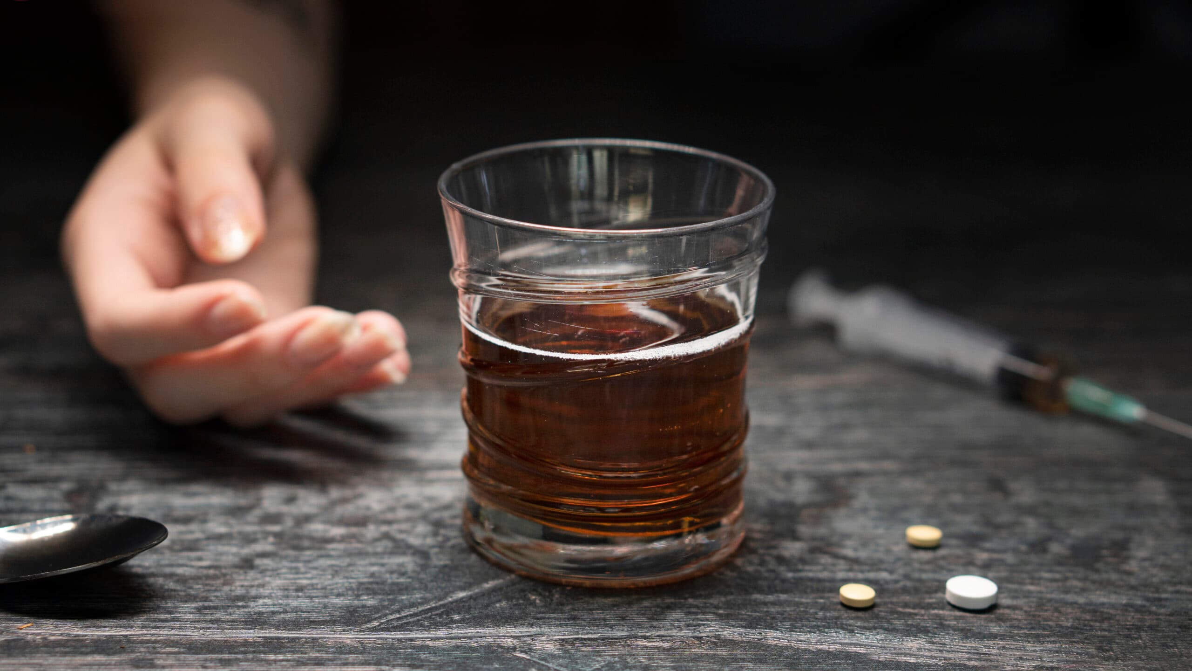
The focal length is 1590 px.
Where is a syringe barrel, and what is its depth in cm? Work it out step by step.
Position in the image: (900, 328)
Edge pixels: (790, 293), (1003, 359)
Size in the image = √((1003 - 790)² + (359 - 293)²) = 223 px
Physical size ≈ 7.5 cm
Distance from the camera = focal length · physical size / size in the image = 1590 · 7.5 / 223 = 53.5 cm
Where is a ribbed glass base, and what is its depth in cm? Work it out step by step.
Position in the image: (597, 549)
Edge pixels: (469, 542), (728, 557)
Size in the image = √((728 - 469)² + (557 - 542)²) = 259 px
Physical size ≈ 6.2 cm
Distance from the camera = focal length · physical size / size in the image = 1590 · 6.2 / 259 = 38.1 cm
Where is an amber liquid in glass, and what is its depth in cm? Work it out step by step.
Position in the image: (608, 414)
Edge pixels: (463, 405), (746, 421)
Size in the image = √((746 - 463)² + (421 - 405)²) = 283 px
Physical size ≈ 6.6 cm
Distance from the camera = focal length · physical size / size in the image = 1590 · 6.6 / 283 = 37.1 cm
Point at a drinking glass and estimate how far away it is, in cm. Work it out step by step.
Position in the image: (603, 353)
Edge pixels: (603, 139), (603, 583)
Size in the image = 583 - 139 = 444 px
Physical size ≈ 10.5 cm
Distance from the camera = focal length · physical size / size in the image = 1590 · 10.5 / 444 = 37.6 cm
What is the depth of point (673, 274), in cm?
36.4
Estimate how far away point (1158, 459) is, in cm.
45.7
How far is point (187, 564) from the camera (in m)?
0.388
